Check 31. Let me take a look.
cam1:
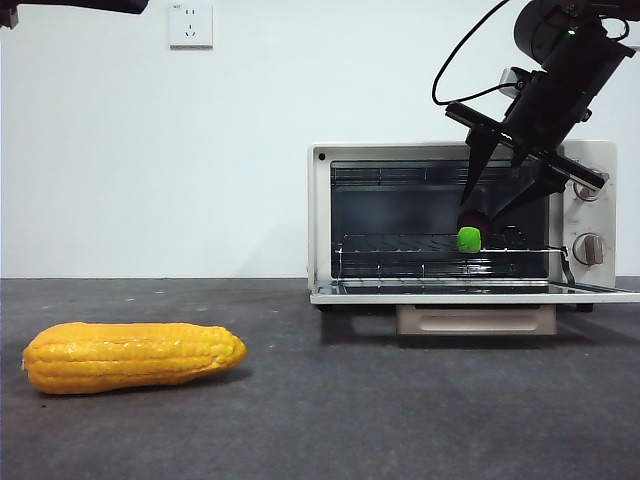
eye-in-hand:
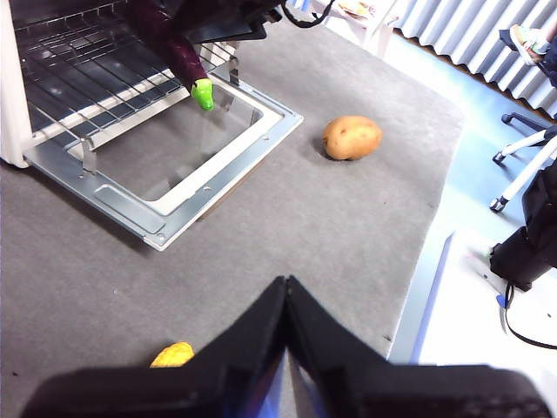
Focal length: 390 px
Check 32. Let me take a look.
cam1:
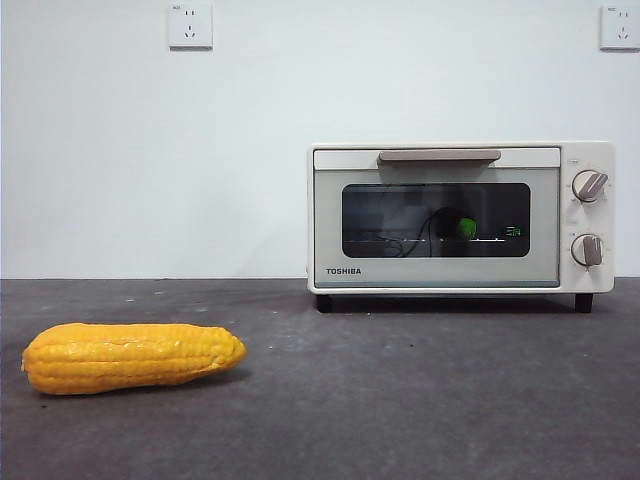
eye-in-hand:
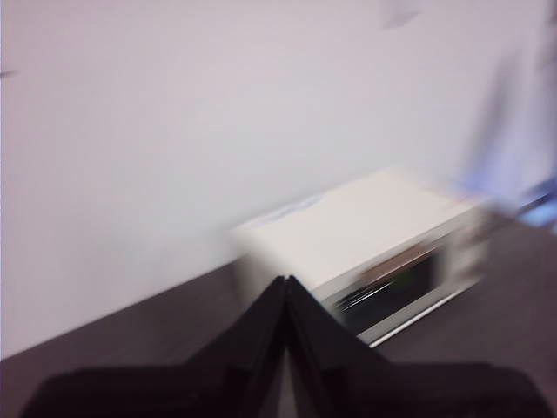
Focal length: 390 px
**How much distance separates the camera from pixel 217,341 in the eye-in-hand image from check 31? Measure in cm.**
roughly 8.8 cm

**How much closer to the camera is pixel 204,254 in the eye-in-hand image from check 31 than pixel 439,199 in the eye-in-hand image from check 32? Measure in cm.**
23.7 cm

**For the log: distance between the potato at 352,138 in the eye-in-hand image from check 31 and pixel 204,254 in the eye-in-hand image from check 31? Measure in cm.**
roughly 27.1 cm

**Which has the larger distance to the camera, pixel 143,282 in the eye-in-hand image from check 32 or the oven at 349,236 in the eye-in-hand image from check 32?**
pixel 143,282 in the eye-in-hand image from check 32

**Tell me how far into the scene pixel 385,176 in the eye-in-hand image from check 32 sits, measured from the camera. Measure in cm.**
roughly 74.0 cm

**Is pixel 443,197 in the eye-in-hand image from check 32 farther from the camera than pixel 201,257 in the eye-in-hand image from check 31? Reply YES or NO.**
YES

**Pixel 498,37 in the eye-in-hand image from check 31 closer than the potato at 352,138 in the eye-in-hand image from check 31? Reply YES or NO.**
NO

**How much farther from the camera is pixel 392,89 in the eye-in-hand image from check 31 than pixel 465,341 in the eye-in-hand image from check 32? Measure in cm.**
14.8 cm

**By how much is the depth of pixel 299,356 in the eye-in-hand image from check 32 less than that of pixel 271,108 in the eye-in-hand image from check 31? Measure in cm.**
44.0 cm

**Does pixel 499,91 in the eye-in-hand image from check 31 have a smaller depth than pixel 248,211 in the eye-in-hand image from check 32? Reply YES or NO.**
NO

